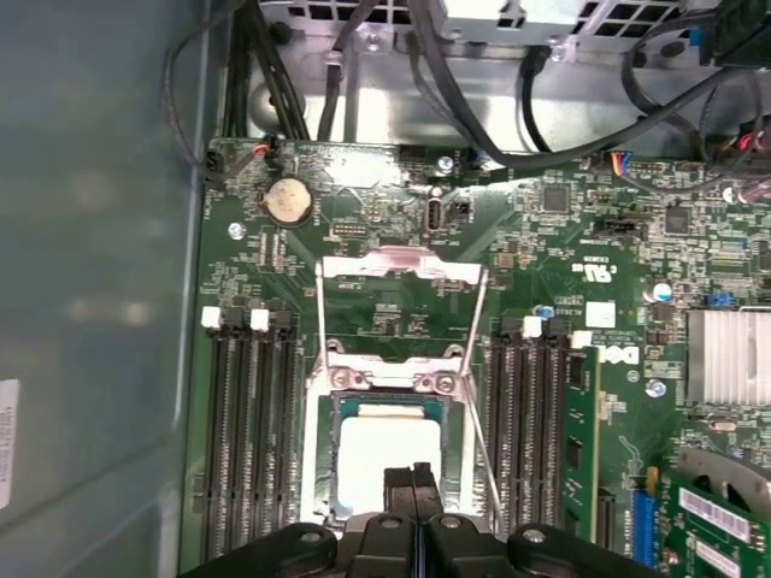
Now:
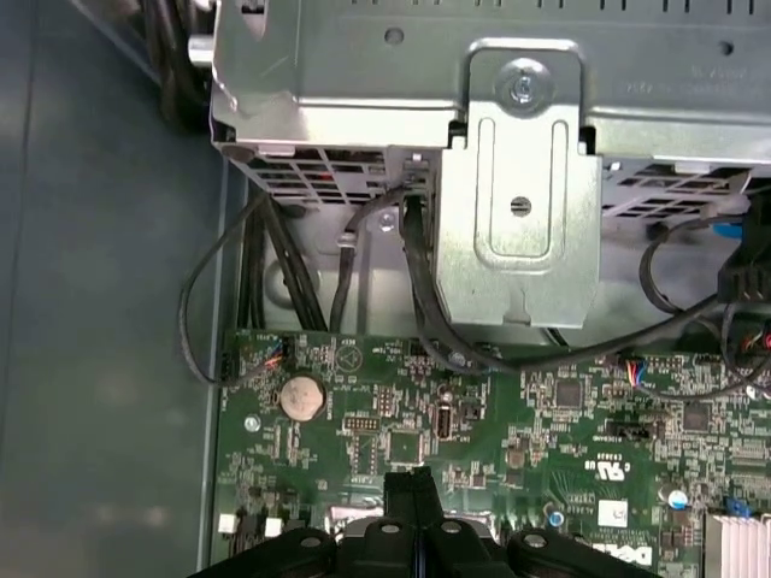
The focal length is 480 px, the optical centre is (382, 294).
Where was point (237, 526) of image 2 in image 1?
[222, 324]
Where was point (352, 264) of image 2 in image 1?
[339, 85]
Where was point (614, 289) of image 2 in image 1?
[597, 110]
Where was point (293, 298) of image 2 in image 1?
[279, 115]
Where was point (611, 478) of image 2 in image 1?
[598, 280]
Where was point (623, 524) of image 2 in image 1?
[611, 325]
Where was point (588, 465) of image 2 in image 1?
[575, 267]
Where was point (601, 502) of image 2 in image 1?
[589, 304]
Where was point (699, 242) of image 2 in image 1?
[674, 68]
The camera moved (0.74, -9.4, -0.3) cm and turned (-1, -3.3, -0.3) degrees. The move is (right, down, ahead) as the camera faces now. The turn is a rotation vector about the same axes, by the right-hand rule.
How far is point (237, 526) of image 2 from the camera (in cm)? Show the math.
Match in image 1: (222, 324)
Lens distortion: small
With the camera's turn undone = (222, 324) rotated by (1, 3.3, 0.3) degrees = (252, 314)
Disparity in y = 314 - 526 = -212 px
Pixels from centre = 314 - 294 = 20 px
Depth = (focal length * move down - pixels from centre * move ahead) / disparity = (480 * (-9.4) - 20 * (-0.3)) / (-212) = (-4512 - (-6)) / (-212) = -4506 / (-212) = 21.3 cm
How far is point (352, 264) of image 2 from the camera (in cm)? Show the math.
Match in image 1: (339, 85)
Lens distortion: small
With the camera's turn undone = (339, 85) rotated by (1, 3.3, 0.3) degrees = (368, 76)
Disparity in y = 76 - 264 = -188 px
Pixels from centre = 76 - 294 = -218 px
Depth = (focal length * move down - pixels from centre * move ahead) / disparity = (480 * (-9.4) - (-218) * (-0.3)) / (-188) = (-4512 - 65.4) / (-188) = -4577.4 / (-188) = 24.3 cm
